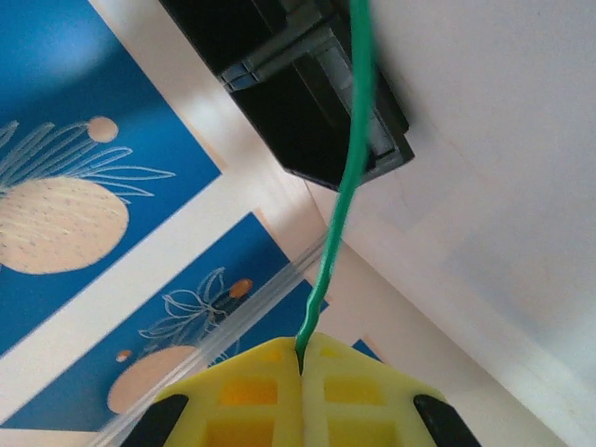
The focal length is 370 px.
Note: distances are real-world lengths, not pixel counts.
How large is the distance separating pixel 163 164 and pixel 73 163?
0.399ft

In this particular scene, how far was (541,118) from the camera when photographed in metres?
0.197

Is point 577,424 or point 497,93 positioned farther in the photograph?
point 577,424

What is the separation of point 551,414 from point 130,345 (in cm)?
75.9

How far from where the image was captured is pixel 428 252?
1.573 ft

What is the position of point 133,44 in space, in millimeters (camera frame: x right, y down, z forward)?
(-194, -214, 434)

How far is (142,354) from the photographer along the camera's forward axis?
0.797m

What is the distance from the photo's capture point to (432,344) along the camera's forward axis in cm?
77.5

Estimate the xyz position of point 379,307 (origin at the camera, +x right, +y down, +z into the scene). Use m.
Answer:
(0.193, 0.195, 0.847)

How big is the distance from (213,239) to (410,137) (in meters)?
0.492

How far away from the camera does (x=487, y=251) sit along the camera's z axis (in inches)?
13.77

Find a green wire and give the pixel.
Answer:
[345, 187]

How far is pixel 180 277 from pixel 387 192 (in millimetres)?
465

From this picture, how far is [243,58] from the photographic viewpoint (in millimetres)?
266

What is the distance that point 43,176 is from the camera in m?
0.460

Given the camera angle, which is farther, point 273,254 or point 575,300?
point 273,254

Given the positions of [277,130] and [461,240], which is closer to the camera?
[461,240]

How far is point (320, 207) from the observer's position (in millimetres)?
827
